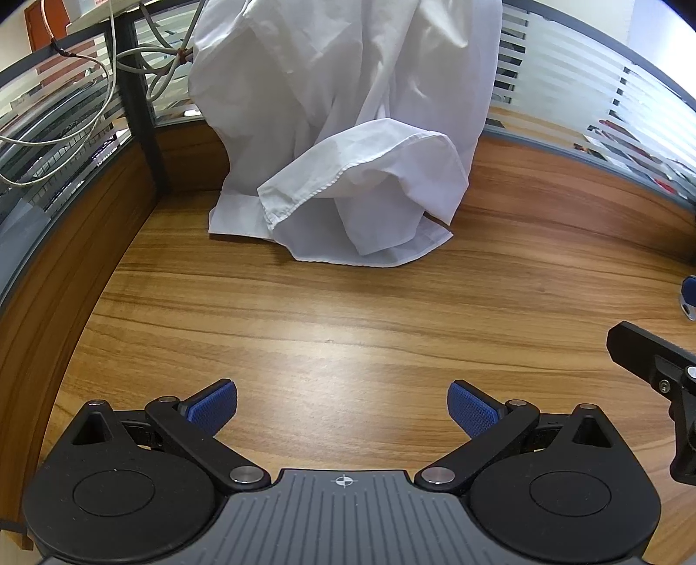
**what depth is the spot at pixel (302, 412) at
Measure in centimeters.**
29.5 cm

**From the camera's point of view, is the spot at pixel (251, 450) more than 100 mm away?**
yes

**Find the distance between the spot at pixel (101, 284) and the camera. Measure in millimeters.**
385 mm

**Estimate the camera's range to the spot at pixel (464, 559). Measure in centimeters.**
3.5 cm

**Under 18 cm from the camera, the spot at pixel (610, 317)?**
no

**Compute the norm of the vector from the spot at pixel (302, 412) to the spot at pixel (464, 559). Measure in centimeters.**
27.7 cm

